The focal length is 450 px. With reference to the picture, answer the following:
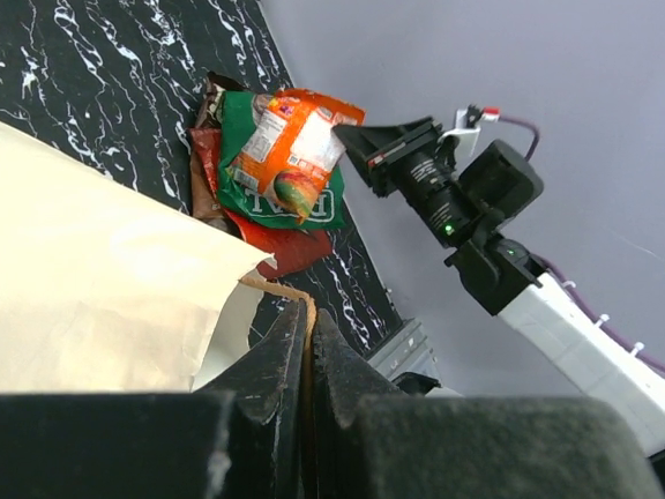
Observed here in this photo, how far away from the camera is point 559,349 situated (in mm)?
448

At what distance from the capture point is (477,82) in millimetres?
698

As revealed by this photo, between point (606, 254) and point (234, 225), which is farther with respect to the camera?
point (606, 254)

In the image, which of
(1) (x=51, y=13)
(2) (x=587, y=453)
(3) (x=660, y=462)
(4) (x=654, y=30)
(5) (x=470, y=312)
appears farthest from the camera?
(5) (x=470, y=312)

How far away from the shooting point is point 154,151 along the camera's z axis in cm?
56.2

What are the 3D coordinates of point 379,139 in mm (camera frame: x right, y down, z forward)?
(54, -129, 535)

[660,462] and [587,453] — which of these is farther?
[660,462]

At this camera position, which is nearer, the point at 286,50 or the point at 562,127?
the point at 562,127

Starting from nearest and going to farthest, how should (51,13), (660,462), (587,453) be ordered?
(587,453), (660,462), (51,13)

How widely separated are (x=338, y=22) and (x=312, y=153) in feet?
1.277

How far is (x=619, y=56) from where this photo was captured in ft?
1.938

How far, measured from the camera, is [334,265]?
0.758 meters

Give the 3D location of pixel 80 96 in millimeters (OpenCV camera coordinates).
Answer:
(-292, -177, 510)

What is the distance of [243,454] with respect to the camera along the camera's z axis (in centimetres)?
4.3

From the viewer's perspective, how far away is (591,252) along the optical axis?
679 millimetres

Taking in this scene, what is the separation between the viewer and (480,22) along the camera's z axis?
677 mm

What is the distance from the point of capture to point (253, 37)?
783 millimetres

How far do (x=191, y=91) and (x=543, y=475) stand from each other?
0.688 meters

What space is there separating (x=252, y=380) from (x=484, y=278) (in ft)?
1.367

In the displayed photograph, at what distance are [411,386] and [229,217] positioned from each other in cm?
33.0

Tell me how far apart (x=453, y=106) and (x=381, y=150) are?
0.278m

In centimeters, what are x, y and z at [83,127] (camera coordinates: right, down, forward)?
(-28.2, -13.8, 50.1)

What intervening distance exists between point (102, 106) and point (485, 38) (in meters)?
0.541
